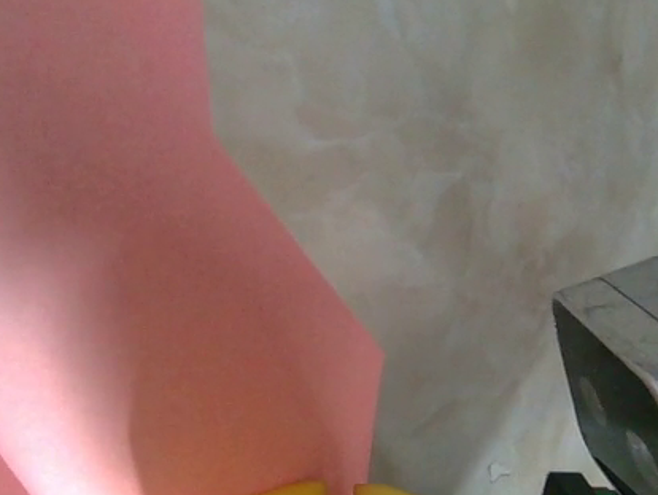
<question>Which one is closer to the lens, the point at (622, 247) or the point at (236, 288), in this image?</question>
<answer>point at (236, 288)</answer>
<question>Give the depth of the paper at (77, 217) relative to the camera. Use m.</question>
<answer>0.085</answer>
<question>Is the point at (318, 188) nearer the camera than the point at (509, 99), or is it the reverse?</question>
<answer>point at (318, 188)</answer>
<question>How far does the point at (517, 494) lie from the point of view of this shot? Use m.</question>
<answer>0.217</answer>
<question>What's the depth of the point at (43, 164) in this frame? Use m.</question>
<answer>0.082</answer>
<question>Tell me the distance from the viewpoint to the point at (89, 263). Use m.</question>
<answer>0.086</answer>
<question>Distance of the point at (509, 99) relative to the paper at (77, 217)? Use m.</question>
<answer>0.132</answer>
<question>distance the point at (43, 164) and the point at (236, 288)
Use m.</question>
<answer>0.036</answer>
